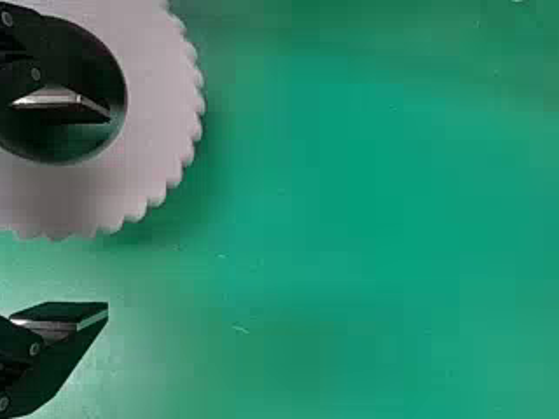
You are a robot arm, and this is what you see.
Operator: Judging from the image, how far is point [441, 357] from point [502, 44], in cm?
Robot: 20.6
Operator: How far does point [343, 194] lie from the point of view of this shot, in cm?
Robot: 22.7
Operator: Find out if point [470, 27] is farther than 30 cm from the camera
Return a boolean.
Robot: false
Operator: How far does the camera sit from point [502, 44], in cm?
Robot: 24.1
Operator: How far into the scene is point [441, 357], counting from the camera, in cm?
Robot: 24.9
Operator: Is the camera more than 12 cm away from point [304, 269]? Return a boolean.
Robot: true
Operator: the camera and point [285, 247] less than 9.3 cm apart? Return a boolean.
Robot: false
